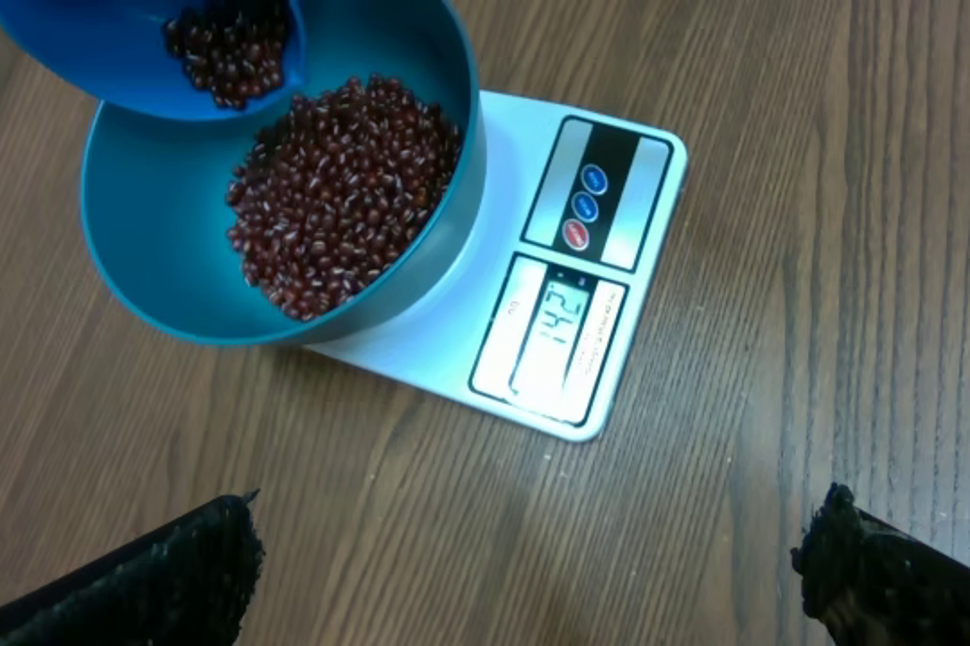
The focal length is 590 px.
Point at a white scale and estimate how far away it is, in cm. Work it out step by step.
Position in the image: (511, 341)
Edges: (454, 398), (557, 104)
Apparent size = sqrt((557 - 454)^2 + (398 - 104)^2) = 312 px
Real size ≈ 15.1 cm
Depth = focal length * real size / apparent size = 590 * 15.1 / 312 = 28.6 cm
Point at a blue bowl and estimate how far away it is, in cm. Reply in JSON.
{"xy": [158, 164], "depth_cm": 25.7}
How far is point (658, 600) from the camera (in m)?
0.244
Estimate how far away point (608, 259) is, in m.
0.268
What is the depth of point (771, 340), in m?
0.260
